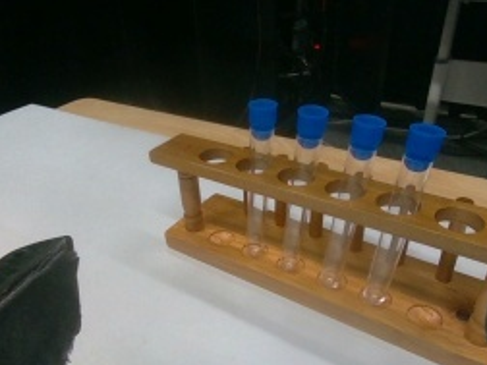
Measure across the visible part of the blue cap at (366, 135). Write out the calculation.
Real size ≈ 2.4 cm
Edge pixels: (362, 160), (371, 114)
Size in the image = √((371 - 362)² + (160 - 114)²) = 47 px
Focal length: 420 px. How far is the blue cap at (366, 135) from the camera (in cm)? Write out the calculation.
Depth = focal length × real size / size in the image = 420 × 2.4 / 47 = 21.4 cm
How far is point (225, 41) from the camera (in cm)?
150.9
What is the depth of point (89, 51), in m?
1.546
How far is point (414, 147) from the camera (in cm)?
19.9
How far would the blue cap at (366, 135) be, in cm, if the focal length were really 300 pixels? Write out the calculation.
Depth = focal length × real size / size in the image = 300 × 2.4 / 47 = 15.3 cm
